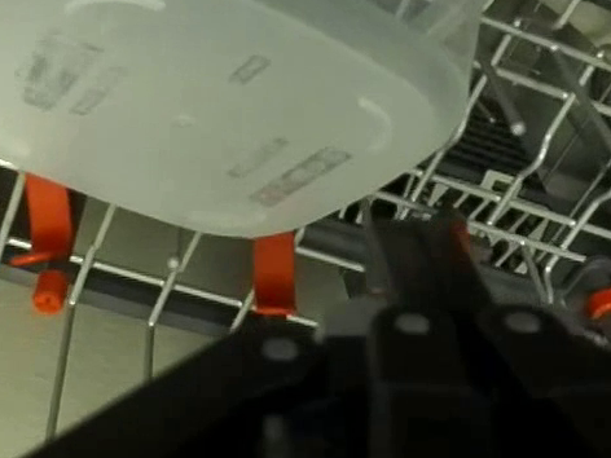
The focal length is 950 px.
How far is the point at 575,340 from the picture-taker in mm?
129

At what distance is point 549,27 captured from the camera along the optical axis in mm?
390

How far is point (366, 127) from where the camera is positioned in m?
0.256

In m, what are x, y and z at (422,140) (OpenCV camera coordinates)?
(0.031, -0.024, 0.257)

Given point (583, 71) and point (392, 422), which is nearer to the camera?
point (392, 422)

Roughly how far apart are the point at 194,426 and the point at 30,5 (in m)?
0.161

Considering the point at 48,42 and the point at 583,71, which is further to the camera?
the point at 583,71

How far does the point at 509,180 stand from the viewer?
0.432m

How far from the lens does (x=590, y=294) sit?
1.448ft

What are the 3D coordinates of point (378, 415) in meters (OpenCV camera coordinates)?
(0.008, 0.020, 0.103)

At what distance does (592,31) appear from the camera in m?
0.396

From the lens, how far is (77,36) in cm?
24.0

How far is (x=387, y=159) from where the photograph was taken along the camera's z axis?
26.6 cm

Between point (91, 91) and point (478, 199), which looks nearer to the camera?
point (91, 91)

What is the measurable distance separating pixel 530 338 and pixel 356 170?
0.150m

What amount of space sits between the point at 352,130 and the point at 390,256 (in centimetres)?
10.8

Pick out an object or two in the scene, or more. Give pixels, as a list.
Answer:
- pale translucent plastic bowl (189, 64)

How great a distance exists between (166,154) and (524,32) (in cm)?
17.6
